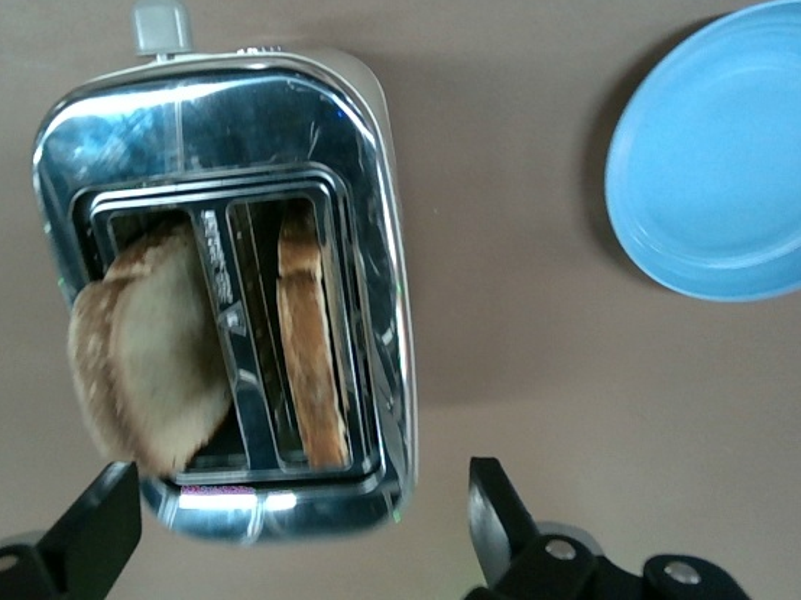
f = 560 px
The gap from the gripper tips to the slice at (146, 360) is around 0.10 meters.
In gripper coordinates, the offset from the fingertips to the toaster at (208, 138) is 0.04 meters to the left, 0.10 meters up and 0.06 meters forward.
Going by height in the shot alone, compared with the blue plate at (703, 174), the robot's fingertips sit lower.
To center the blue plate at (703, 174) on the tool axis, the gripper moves 0.26 meters to the right and 0.10 meters up.
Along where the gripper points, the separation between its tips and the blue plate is 0.23 meters.
